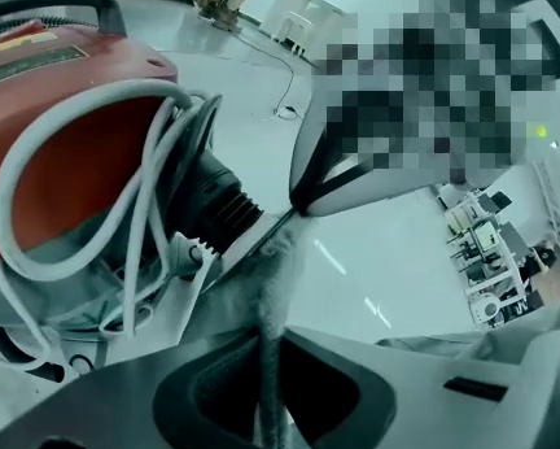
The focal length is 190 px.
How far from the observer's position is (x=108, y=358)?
0.235 meters

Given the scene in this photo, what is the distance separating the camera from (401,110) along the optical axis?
0.330 feet

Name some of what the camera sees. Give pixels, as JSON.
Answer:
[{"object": "smooth white cord", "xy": [78, 139]}]

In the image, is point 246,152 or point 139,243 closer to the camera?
point 139,243

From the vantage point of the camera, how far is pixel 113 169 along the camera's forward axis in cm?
8.1

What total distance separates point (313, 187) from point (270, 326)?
0.315ft

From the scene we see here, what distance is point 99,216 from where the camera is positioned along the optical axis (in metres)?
0.084

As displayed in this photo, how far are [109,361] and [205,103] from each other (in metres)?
0.440

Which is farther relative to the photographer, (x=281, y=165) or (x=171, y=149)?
(x=281, y=165)

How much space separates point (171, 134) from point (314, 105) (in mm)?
92

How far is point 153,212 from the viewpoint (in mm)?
95

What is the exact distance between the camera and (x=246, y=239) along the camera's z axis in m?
0.130

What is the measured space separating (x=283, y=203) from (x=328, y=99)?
70.8cm

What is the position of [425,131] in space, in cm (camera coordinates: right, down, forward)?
(8.6, -5.5, 9.6)

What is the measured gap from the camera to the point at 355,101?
112 mm

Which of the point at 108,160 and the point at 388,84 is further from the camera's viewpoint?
the point at 388,84

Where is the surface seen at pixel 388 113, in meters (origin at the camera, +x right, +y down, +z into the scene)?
(0.067, -0.068, 0.105)

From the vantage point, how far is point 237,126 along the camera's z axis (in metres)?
0.902
